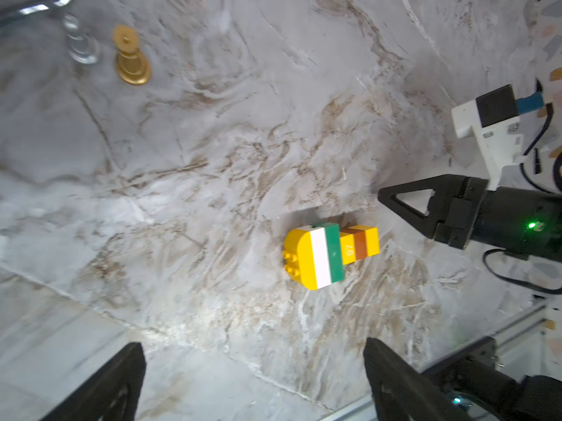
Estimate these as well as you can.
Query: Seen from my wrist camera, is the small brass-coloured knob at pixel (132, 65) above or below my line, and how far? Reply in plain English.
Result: In the end effector frame, the vertical misalignment between the approach axis and the small brass-coloured knob at pixel (132, 65) is 107 mm up.
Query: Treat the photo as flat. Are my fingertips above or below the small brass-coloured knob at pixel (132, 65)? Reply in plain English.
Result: In the photo, the fingertips are below the small brass-coloured knob at pixel (132, 65).
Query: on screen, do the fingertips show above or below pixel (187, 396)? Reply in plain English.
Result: In the image, the fingertips are above pixel (187, 396).
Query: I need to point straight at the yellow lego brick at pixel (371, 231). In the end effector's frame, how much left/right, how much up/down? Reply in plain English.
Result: The alignment correction needed for the yellow lego brick at pixel (371, 231) in the gripper's own frame is 146 mm right and 58 mm down.
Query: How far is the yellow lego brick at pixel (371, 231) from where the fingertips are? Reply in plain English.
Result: The Euclidean distance from the gripper fingertips to the yellow lego brick at pixel (371, 231) is 249 mm.
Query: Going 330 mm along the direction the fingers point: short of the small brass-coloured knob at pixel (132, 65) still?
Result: No.
